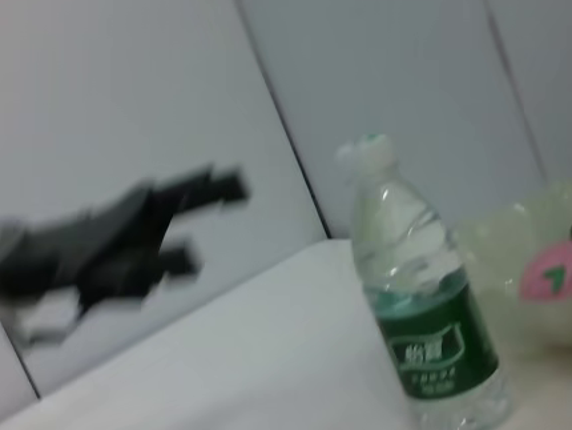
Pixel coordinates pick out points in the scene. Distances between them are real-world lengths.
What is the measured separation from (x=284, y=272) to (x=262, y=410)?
0.362 metres

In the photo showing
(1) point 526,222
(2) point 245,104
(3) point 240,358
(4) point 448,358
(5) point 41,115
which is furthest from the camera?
(2) point 245,104

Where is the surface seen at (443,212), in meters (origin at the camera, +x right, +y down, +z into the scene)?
(0.162, -0.003, 0.828)

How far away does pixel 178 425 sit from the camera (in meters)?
0.652

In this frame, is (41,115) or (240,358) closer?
(240,358)

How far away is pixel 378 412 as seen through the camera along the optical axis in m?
0.541

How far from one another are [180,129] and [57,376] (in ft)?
1.021

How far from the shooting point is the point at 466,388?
0.456m

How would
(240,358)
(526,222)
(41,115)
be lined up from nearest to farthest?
(526,222) < (240,358) < (41,115)

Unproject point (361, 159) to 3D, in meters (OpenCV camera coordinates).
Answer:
(0.041, -0.031, 0.440)

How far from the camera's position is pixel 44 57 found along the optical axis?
0.877m

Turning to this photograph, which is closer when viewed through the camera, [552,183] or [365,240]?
[365,240]

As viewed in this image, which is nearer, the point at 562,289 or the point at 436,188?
the point at 562,289

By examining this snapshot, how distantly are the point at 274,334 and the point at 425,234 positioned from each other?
1.151 feet

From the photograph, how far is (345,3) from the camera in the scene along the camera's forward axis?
81.2 centimetres

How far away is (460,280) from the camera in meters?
0.454

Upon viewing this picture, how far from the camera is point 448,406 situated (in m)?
0.462

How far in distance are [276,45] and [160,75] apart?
141mm

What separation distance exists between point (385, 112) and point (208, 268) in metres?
0.296

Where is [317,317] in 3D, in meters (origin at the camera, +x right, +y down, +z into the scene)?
(0.030, 0.098, 0.771)

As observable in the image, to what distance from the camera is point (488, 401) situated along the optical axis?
0.463m

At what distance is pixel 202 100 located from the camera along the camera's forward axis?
0.966 meters

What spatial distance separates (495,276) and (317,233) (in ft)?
1.447
